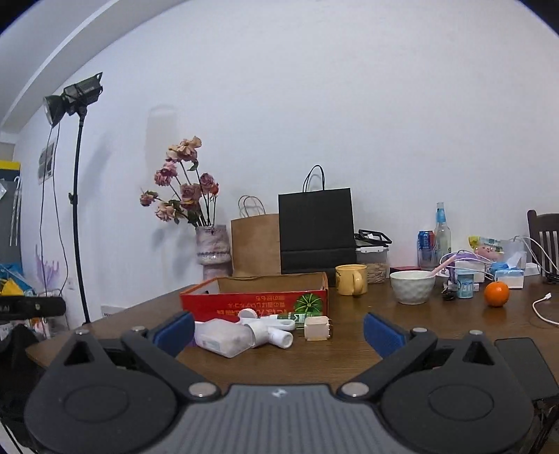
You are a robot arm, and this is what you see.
**Question:** How far does the camera sit from the yellow mug at pixel x=351, y=279?
**Answer:** about 713 millimeters

**Question:** Say the depth of the point at x=164, y=67.
**Answer:** about 1091 millimeters

**Question:** Guess how far the white bowl at pixel x=412, y=286 is from the lens.
**Answer:** about 544 millimeters

**Question:** What's the camera depth reading for the red cardboard box at pixel x=254, y=302?
**Answer:** about 544 millimeters

**Question:** depth of the frosted white container at pixel x=223, y=341
**Answer:** about 390 millimeters

**Question:** I want the one farther from the camera, the point at x=309, y=121 or the small cream cube at pixel x=317, y=328.
**Answer:** the point at x=309, y=121

**Question:** Which of the orange at pixel x=495, y=294 and the point at x=82, y=174 is at the front, depth-wise?
**Answer:** the orange at pixel x=495, y=294

